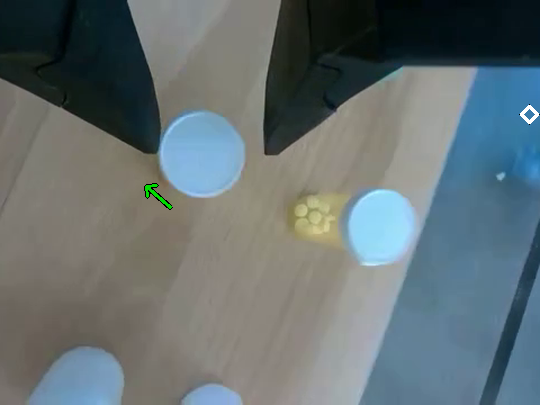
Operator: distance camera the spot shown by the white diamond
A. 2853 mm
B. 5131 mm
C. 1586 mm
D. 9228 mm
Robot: C
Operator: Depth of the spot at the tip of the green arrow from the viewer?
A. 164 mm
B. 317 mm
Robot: A
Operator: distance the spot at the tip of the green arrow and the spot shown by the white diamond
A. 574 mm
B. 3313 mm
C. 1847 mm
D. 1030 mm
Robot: C
